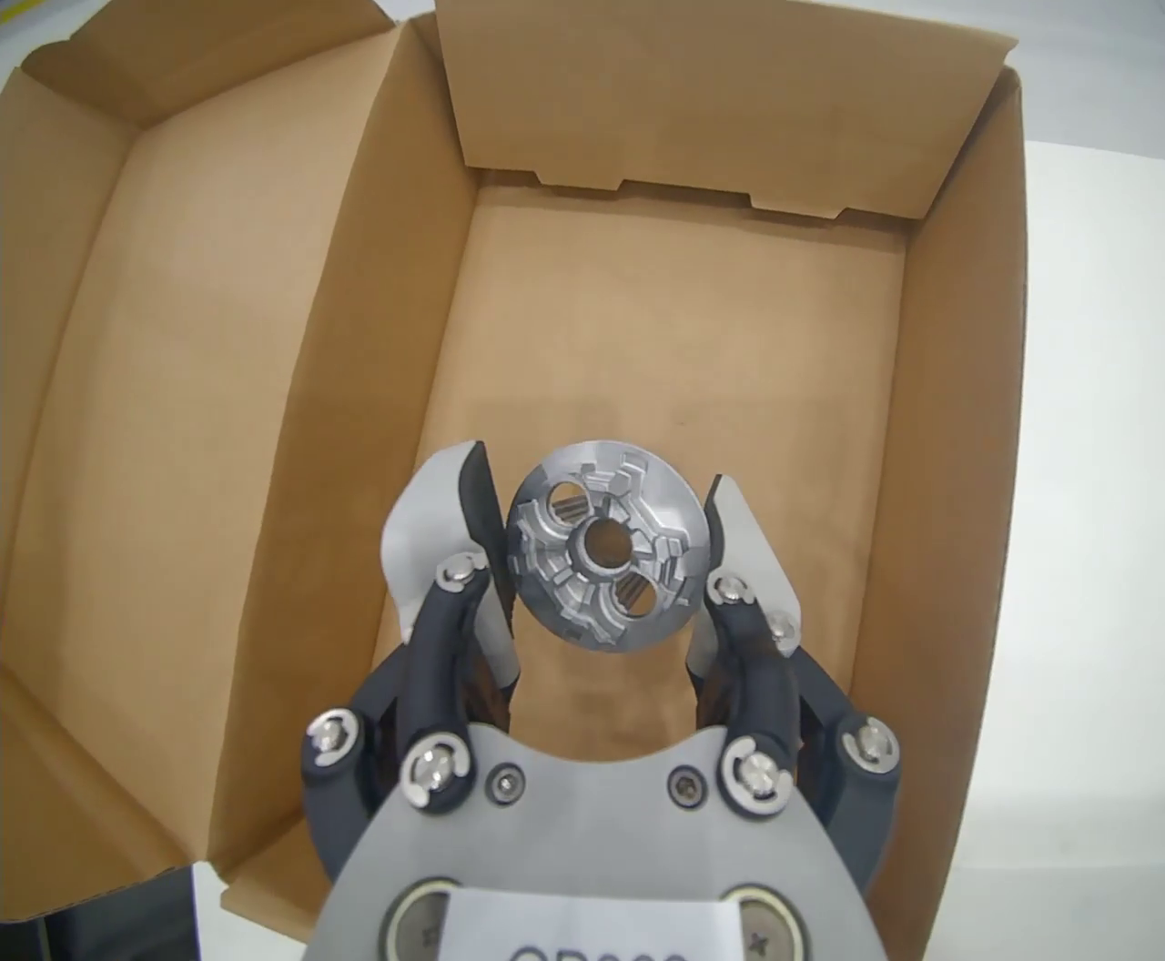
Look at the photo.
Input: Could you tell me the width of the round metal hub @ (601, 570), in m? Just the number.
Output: 0.054
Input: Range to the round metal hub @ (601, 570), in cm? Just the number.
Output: 11.8
